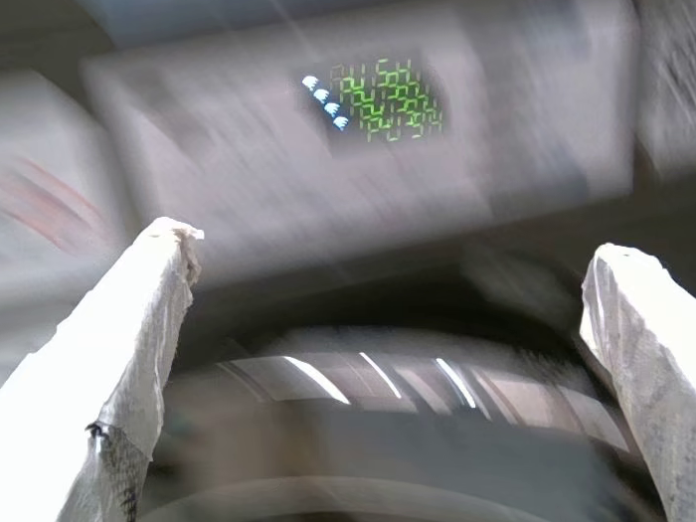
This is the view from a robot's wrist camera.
**Question:** Is the green-lit display seen at (383,99) nearer to the point the photo was taken from than the spot at pixel (428,272)? (Y/N)
**Answer:** Y

**Question:** Which is the closer of the two, the spot at pixel (591,47) or the spot at pixel (219,5)? Tell me briefly.
**Answer:** The spot at pixel (219,5) is nearer.

**Question:** The spot at pixel (473,67) — depth? (in centimetres) Tell me briefly.
**Answer:** Its depth is about 34.8 centimetres.

**Question:** Please report the distance between the lens and the spot at pixel (609,199). (in centimetres) Tell me briefly.
**Answer:** The camera is 40.8 centimetres from the spot at pixel (609,199).

**Question:** What's the depth of the spot at pixel (550,203) in this frame? (in centimetres) Tell me briefly.
**Answer:** The depth is 39.8 centimetres.

**Question:** how far away is the green-lit display seen at (383,99) from the spot at pixel (550,203)
(in centimetres) Tell me briefly.
**Answer:** 12.9 centimetres or so.

**Question:** Using depth, how far is the spot at pixel (609,199) from the spot at pixel (675,244)? (in centimetres) Tell me briefly.
**Answer:** Straight line: 6.8 centimetres.

